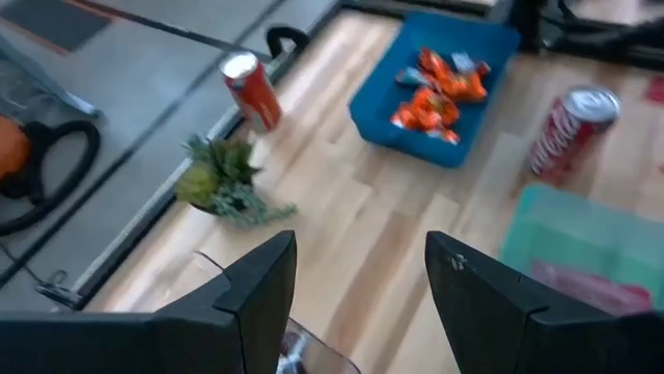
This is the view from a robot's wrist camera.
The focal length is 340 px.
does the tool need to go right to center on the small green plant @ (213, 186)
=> No
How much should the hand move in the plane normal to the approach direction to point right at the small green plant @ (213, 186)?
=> 17.8 cm to the left; 9.8 cm down
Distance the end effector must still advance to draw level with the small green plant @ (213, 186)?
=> Approx. 34.0 cm
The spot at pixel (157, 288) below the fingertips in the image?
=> Yes
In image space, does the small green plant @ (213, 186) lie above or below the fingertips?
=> Above
